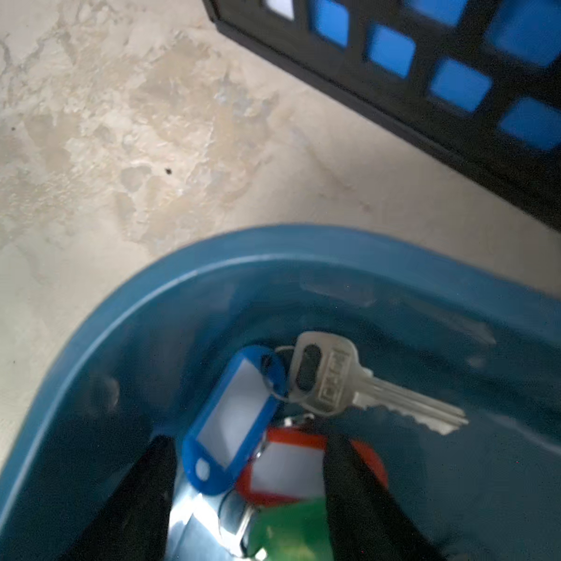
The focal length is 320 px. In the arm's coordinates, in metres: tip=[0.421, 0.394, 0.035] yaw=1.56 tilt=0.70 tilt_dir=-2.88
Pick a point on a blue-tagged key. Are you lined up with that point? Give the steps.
Blue-tagged key: pixel (221, 441)
Where the gripper would land if it went straight down: (254, 451)
Offset right in the picture ~ -0.011 m
Offset up in the picture ~ 0.002 m
Picture right, in the arm's axes = (cos(yaw), sin(yaw)) = (cos(1.56), sin(1.56)) = (0.011, 1.000)
Picture up, in the arm's axes = (-sin(yaw), cos(yaw)) = (-1.000, 0.011)
Move = offset right * picture right + offset up * picture up = -0.011 * (0.011, 1.000) + 0.002 * (-1.000, 0.011) = (-0.002, -0.011) m
Goal = tip + move = (0.421, 0.394) + (-0.002, -0.011) = (0.419, 0.383) m
Length of the move = sqrt((-0.002)**2 + (-0.011)**2) = 0.011 m
Lined up (within 0.02 m)? 0.011 < 0.02, so yes
